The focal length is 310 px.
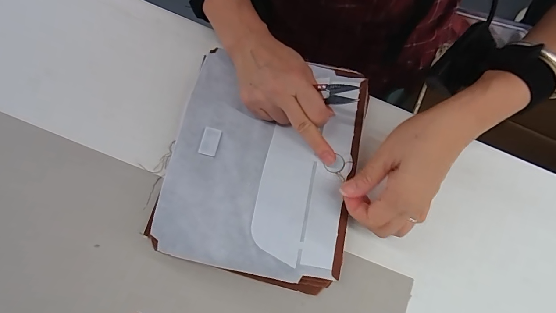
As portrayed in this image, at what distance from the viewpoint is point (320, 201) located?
0.319 m

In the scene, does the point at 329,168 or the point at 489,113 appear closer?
the point at 489,113

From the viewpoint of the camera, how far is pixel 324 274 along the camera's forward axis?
1.015ft

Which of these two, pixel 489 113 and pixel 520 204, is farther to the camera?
pixel 520 204

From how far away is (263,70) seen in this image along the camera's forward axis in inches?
12.50

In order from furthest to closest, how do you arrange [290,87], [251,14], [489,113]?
1. [251,14]
2. [290,87]
3. [489,113]

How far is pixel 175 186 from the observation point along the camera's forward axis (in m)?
0.325

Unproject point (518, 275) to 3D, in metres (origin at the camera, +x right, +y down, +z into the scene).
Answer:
(0.257, 0.127, 0.326)

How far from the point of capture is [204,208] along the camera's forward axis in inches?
12.68

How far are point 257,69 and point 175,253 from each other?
207mm

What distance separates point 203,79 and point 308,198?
0.609 ft

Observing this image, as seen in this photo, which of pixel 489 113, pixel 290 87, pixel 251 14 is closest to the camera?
pixel 489 113

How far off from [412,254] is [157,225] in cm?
27.1

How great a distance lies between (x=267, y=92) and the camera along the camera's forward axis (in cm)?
30.9

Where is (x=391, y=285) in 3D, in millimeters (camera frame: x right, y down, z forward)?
(119, 136, 320)

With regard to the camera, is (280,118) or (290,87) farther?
(280,118)

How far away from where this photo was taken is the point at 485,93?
24.9cm

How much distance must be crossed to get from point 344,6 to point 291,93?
181 mm

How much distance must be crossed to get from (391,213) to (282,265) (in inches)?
4.71

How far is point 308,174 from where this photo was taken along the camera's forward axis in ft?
1.059

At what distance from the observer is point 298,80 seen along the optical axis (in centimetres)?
30.7

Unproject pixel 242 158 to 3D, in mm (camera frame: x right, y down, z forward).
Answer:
(-39, 2, 340)

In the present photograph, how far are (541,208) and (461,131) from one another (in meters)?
0.187
